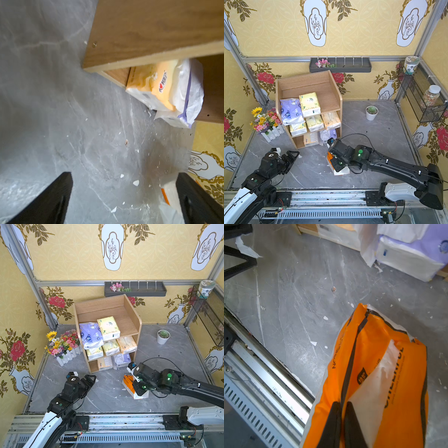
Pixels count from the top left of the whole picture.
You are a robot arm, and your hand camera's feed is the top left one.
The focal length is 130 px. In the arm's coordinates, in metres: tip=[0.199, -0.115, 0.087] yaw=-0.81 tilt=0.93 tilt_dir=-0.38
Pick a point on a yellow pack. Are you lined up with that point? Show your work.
Yellow pack: at (153, 87)
Where the gripper would land, going straight down: (67, 148)
Offset right in the picture ≈ 0.085 m
Offset up in the picture ≈ 0.066 m
Picture right, in the arm's axes = (cos(yaw), sin(yaw)) = (cos(-0.81), sin(-0.81)) = (0.689, -0.724)
Picture up, in the arm's axes = (-sin(yaw), cos(yaw)) = (0.724, 0.689)
Move = offset right × picture right + offset up × picture up = 0.085 × (0.689, -0.724) + 0.066 × (0.724, 0.689) = (0.106, -0.016) m
Target = tip + move = (0.199, -0.115) + (0.106, -0.016) = (0.305, -0.131) m
Length of the move = √(0.106² + (-0.016)²) = 0.107 m
Lined up (within 0.02 m)? 0.107 ≥ 0.02, so no
